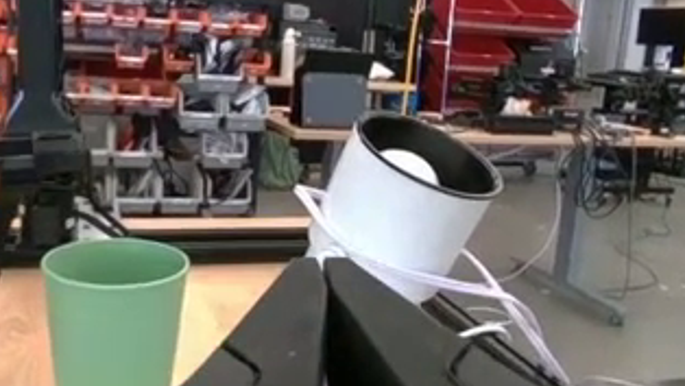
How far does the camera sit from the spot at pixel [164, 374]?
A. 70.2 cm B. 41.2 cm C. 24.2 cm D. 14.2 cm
B.
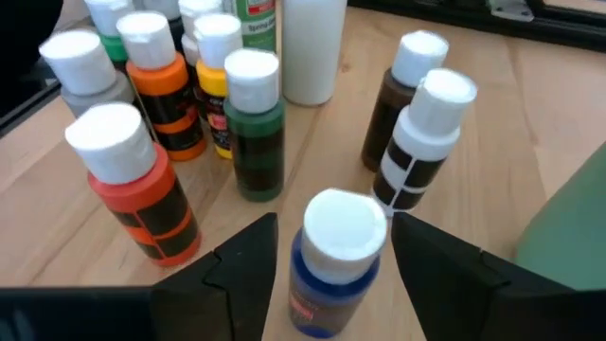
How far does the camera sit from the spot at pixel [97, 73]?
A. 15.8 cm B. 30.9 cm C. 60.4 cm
A.
